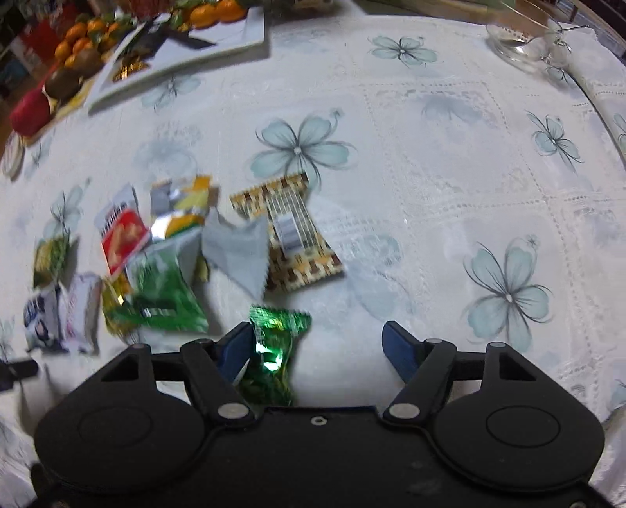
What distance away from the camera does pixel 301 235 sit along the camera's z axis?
6.53 inches

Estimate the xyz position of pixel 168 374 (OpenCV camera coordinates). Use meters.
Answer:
(-0.052, 0.040, 0.083)

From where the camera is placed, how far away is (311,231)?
16.7 cm

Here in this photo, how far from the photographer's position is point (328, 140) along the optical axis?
0.679ft

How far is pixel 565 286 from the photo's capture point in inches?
6.26

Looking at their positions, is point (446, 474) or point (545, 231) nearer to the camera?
point (446, 474)

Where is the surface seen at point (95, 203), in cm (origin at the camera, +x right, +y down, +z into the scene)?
(-20.7, -4.9, 20.7)

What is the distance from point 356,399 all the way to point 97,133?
363 millimetres

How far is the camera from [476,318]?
16.0cm

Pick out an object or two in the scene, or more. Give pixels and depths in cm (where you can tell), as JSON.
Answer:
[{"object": "glass bowl", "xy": [524, 42]}, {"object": "green foil candy", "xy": [273, 351], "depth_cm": 14.4}, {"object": "white plate", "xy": [187, 63], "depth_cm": 25.2}, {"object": "brown patterned packet", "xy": [289, 234], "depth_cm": 16.5}, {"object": "red apple", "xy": [31, 109]}]

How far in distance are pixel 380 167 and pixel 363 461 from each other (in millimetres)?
187

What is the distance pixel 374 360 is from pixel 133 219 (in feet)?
0.620

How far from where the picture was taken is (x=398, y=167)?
19.6 cm

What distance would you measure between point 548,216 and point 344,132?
0.577 ft

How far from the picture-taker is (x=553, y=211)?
17.8 centimetres

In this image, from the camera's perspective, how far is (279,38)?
26.1cm

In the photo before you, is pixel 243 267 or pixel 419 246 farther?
pixel 419 246

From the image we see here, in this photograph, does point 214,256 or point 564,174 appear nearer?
point 214,256
